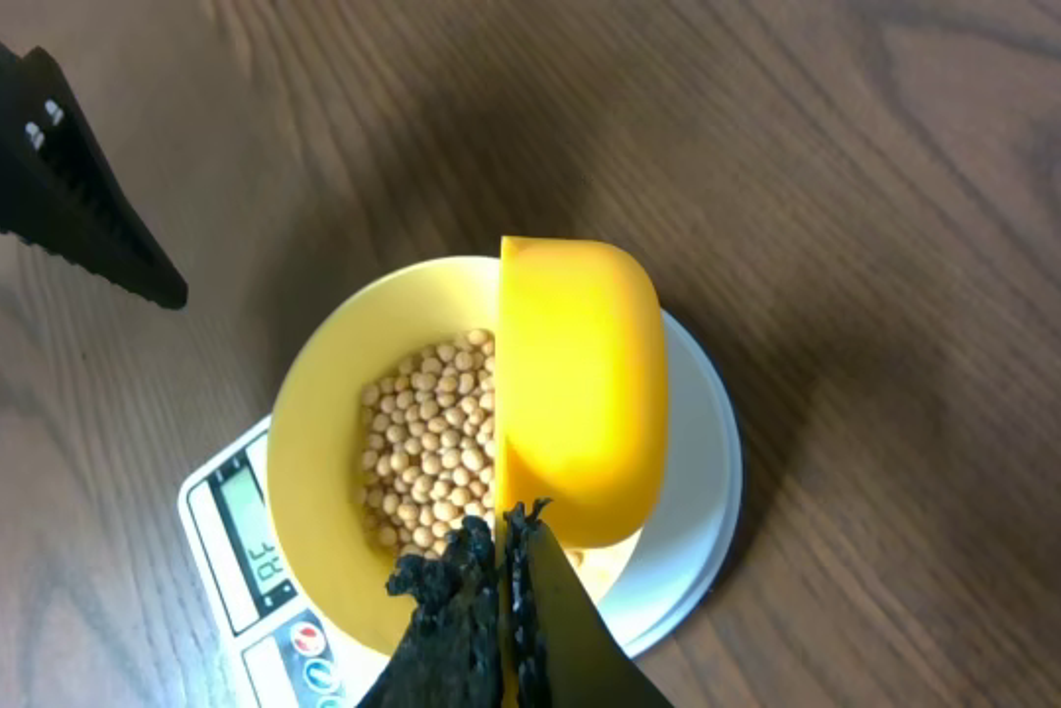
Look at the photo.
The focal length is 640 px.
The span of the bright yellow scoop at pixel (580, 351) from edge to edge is 0.032 meters.
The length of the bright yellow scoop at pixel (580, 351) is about 0.059 meters.
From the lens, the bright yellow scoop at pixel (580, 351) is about 0.116 meters away.
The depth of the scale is 0.243 meters.
